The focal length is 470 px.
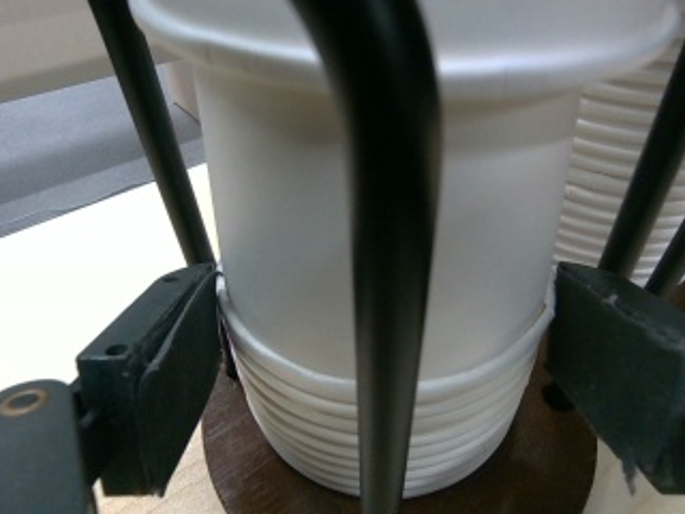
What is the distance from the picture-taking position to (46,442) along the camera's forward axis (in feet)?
0.166

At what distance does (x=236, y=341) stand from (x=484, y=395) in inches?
1.75

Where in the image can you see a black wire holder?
(386, 215)

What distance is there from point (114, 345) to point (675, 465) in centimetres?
7.9

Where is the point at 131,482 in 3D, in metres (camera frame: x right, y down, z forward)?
(-0.029, 0.032, 0.065)

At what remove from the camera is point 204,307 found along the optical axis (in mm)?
85

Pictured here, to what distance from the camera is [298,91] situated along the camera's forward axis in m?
0.046

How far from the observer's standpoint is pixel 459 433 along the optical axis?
0.297ft

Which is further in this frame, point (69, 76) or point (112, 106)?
point (112, 106)

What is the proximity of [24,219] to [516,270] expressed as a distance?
5.032 ft

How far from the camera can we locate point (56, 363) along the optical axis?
15.4cm

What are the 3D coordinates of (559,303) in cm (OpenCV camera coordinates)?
(4.0, 0.9, 8.6)

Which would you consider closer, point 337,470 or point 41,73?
point 337,470

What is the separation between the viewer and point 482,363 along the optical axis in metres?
0.078

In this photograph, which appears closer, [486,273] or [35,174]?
[486,273]

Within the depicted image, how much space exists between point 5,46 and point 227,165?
141.4 centimetres

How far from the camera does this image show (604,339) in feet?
0.246

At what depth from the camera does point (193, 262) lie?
9.5 cm
